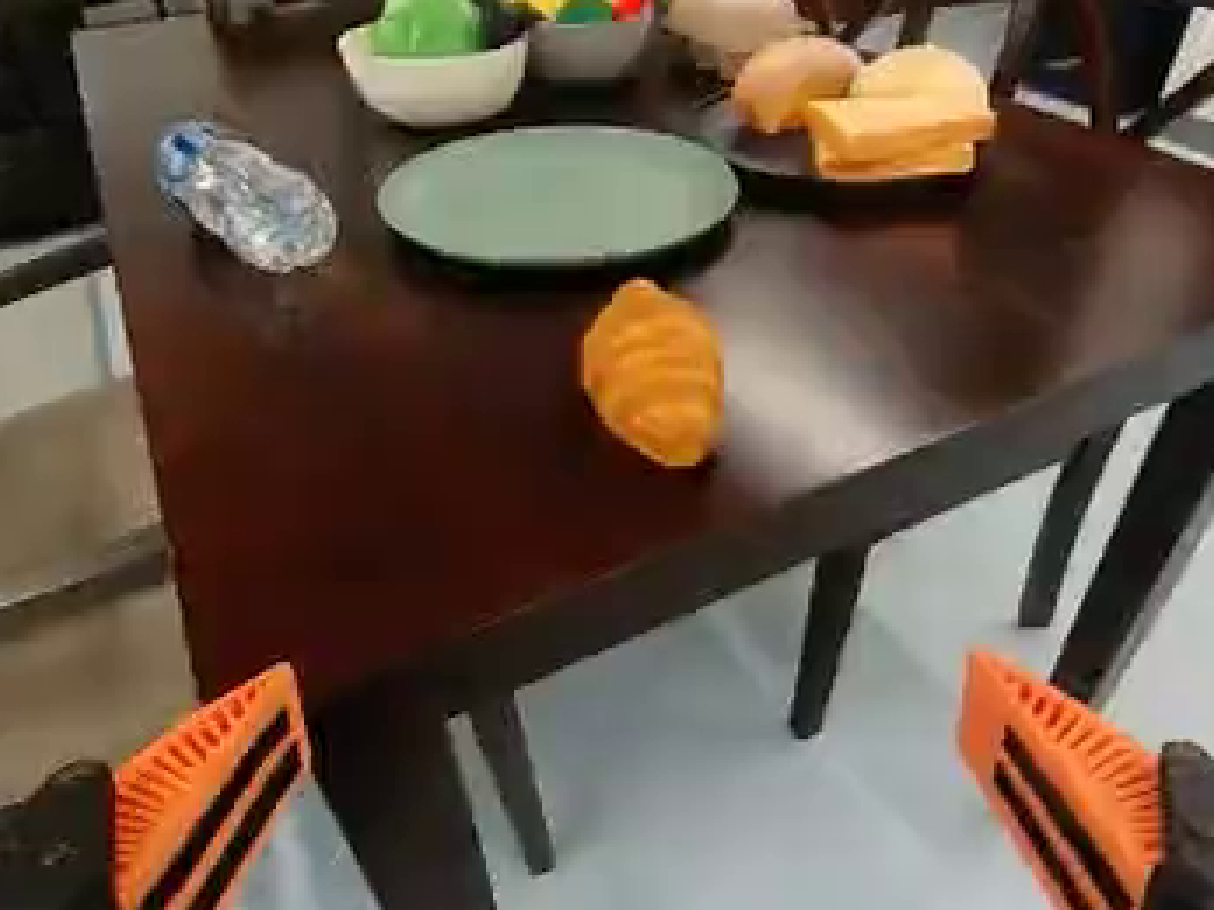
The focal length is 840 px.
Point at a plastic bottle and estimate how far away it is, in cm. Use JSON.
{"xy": [246, 197], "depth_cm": 50.0}
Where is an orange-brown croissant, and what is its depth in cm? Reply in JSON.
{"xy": [655, 376], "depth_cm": 37.6}
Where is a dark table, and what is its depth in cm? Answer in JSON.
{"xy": [313, 481], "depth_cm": 37.6}
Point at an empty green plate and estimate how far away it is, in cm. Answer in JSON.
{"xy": [561, 197], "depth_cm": 61.0}
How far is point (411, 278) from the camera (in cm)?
52.8
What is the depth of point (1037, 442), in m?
0.459
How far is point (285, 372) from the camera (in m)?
0.443
